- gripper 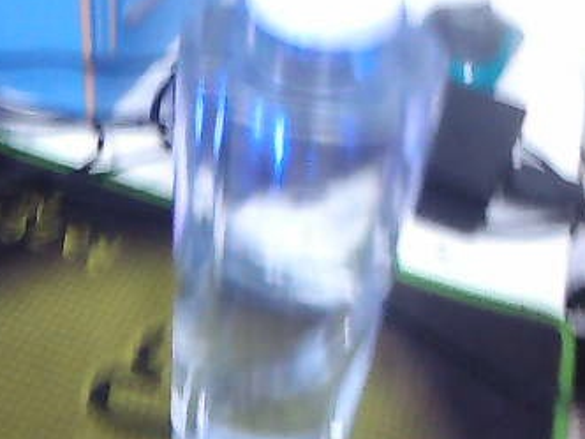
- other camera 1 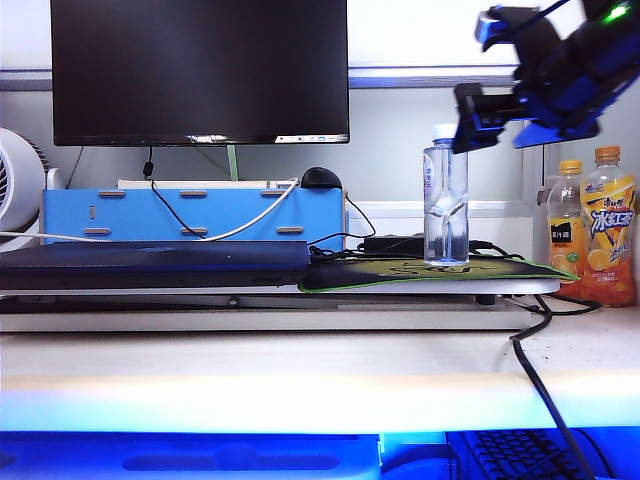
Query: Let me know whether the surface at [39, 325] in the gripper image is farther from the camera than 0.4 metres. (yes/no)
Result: No
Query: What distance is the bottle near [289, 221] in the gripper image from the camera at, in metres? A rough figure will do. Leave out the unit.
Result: 0.17
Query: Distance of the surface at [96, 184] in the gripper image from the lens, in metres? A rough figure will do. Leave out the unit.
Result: 0.35
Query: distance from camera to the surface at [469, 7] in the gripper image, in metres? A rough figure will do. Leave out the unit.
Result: 0.46
